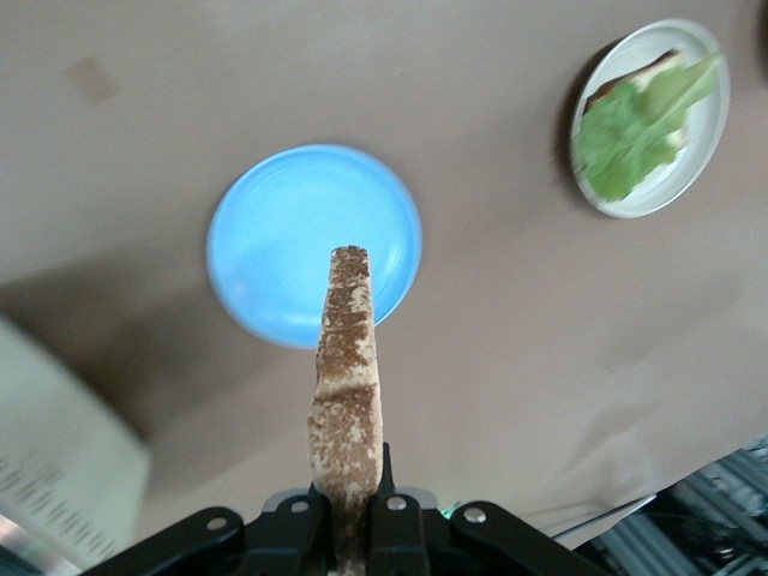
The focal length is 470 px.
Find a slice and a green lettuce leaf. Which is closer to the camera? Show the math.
Slice: pixel (345, 417), depth ≈ 12.5 cm
Green lettuce leaf: pixel (619, 144), depth ≈ 48.5 cm
Depths: 12.5 < 48.5
Closer: slice
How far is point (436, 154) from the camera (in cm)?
46.7
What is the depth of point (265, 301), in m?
0.46
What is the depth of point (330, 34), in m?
0.40
